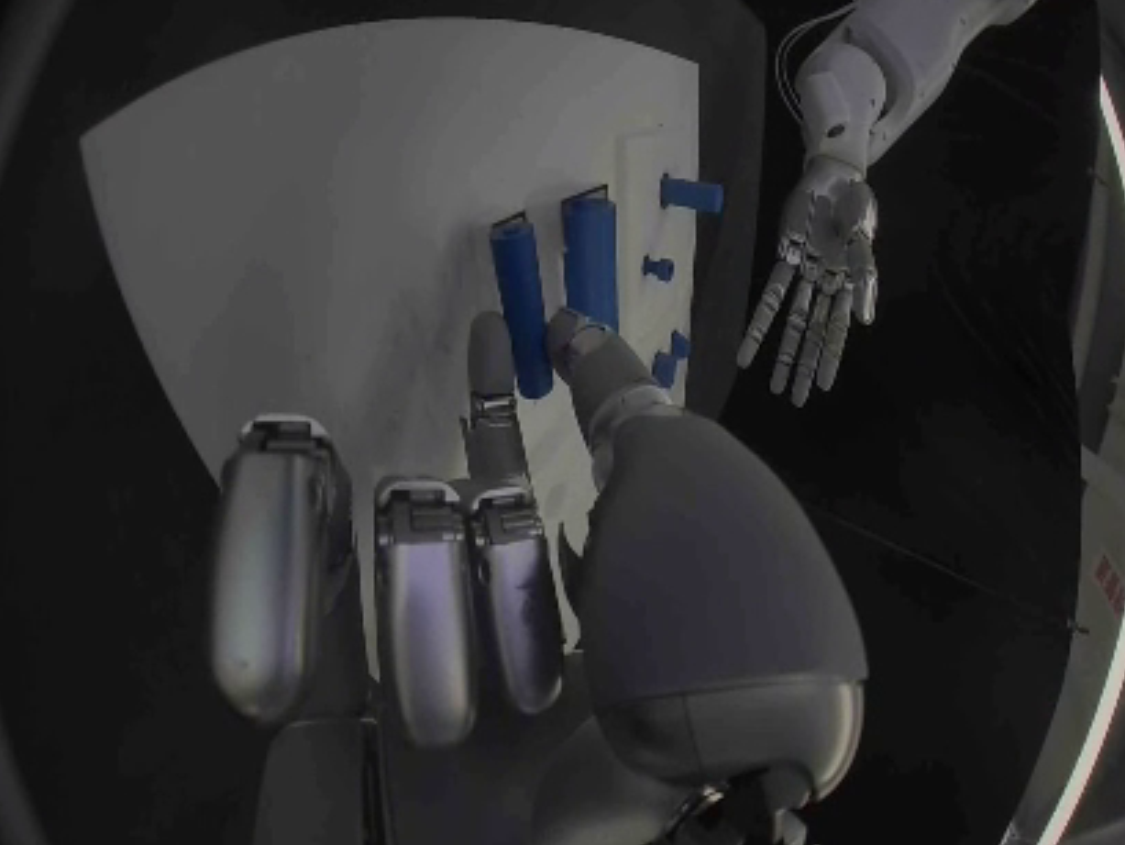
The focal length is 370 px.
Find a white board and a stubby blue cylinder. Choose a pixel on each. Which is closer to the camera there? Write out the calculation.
White board: at (287, 224), depth ≈ 8.7 cm
Stubby blue cylinder: at (587, 221), depth ≈ 15.4 cm
Compare the depths: 8.7 < 15.4
Answer: white board
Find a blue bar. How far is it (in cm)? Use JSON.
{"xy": [705, 196], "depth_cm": 22.7}
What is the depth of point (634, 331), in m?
0.280
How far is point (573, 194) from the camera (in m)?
0.186
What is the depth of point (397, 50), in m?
0.094
